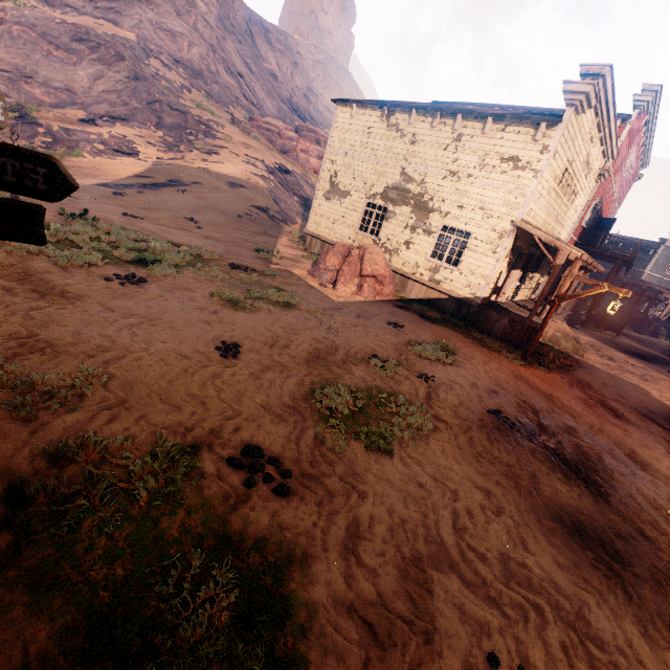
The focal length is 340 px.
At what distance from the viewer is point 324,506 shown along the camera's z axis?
369 centimetres

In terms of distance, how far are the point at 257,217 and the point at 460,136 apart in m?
13.2

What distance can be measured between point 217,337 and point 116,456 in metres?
3.43

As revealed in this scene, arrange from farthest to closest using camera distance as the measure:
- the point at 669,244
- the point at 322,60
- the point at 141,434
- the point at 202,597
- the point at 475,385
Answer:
1. the point at 322,60
2. the point at 669,244
3. the point at 475,385
4. the point at 141,434
5. the point at 202,597

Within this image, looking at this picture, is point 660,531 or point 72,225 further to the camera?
point 72,225

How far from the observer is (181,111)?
2986 centimetres

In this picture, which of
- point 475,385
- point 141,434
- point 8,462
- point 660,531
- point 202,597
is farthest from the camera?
point 475,385

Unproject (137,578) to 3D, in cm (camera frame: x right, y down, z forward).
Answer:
(-150, 185, 254)

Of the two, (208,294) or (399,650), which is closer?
(399,650)

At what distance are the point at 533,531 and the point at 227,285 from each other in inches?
339

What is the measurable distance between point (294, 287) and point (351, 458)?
7.66 m

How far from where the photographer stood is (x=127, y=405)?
4039mm

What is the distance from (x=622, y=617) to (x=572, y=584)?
1.55ft

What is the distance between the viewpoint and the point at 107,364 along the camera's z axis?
468 cm

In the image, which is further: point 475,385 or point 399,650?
point 475,385

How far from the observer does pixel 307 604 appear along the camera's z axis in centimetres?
276

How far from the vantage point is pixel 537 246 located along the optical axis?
15055mm

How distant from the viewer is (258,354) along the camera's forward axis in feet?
21.2

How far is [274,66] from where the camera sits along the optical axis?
5650cm

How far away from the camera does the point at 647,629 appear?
11.3ft

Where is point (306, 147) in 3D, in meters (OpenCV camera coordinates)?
(-3.43, -22.40, 39.94)

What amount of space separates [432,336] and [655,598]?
7498 millimetres

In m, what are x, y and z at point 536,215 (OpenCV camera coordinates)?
(7.68, -4.57, 12.77)
